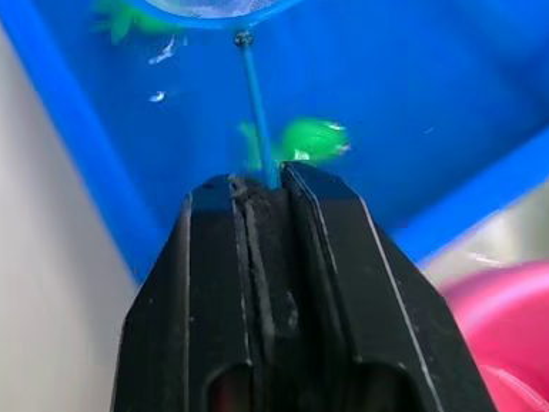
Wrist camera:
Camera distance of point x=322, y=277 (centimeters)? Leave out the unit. 6.5
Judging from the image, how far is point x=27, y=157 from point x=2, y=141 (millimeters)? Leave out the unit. 13
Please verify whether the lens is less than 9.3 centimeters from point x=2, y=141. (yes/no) No.
